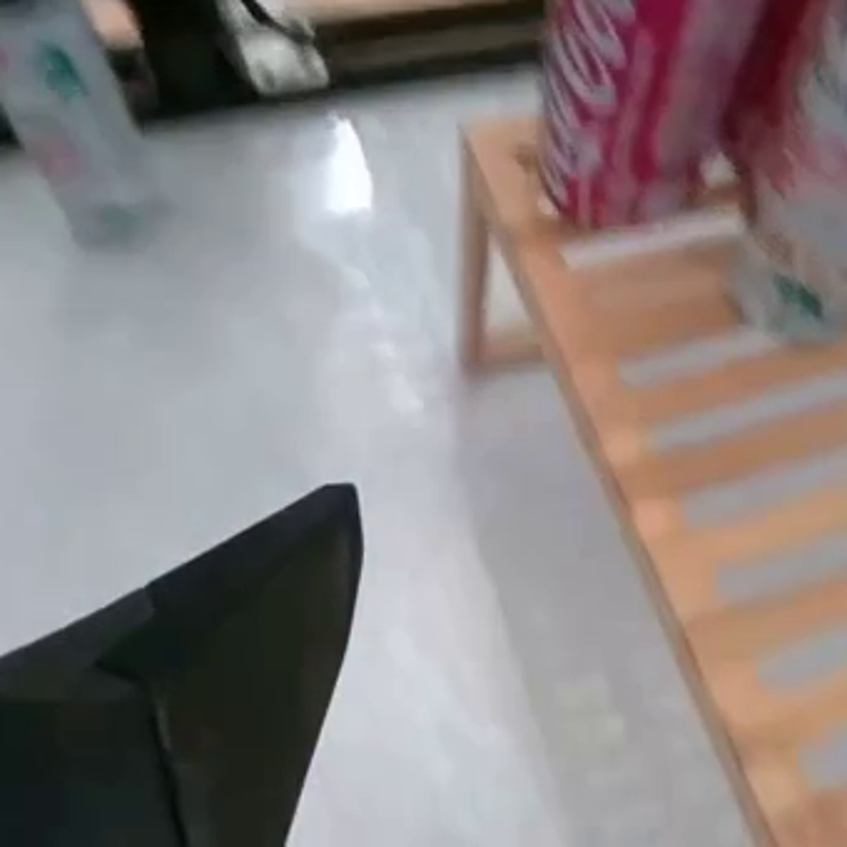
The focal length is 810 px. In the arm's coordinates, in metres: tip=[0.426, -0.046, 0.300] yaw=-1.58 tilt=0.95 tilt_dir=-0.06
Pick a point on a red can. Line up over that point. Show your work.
Red can: pixel (656, 13)
Where the gripper would land: (521, 816)
Offset right in the picture ≈ 0.024 m
Offset up in the picture ≈ 0.178 m
Picture right, in the arm's axes = (cos(yaw), sin(yaw)) = (cos(-1.58), sin(-1.58)) = (-0.009, -1.000)
Picture up, in the arm's axes = (-sin(yaw), cos(yaw)) = (1.000, -0.009)
Move = offset right × picture right + offset up × picture up = 0.024 × (-0.009, -1.000) + 0.178 × (1.000, -0.009) = (0.178, -0.026) m
New position = tip + move = (0.426, -0.046) + (0.178, -0.026) = (0.604, -0.072) m
Length of the move = √(0.178² + (-0.026)²) = 0.180 m
Lined up to begin with (within 0.02 m)? 0.180 ≥ 0.02, so no
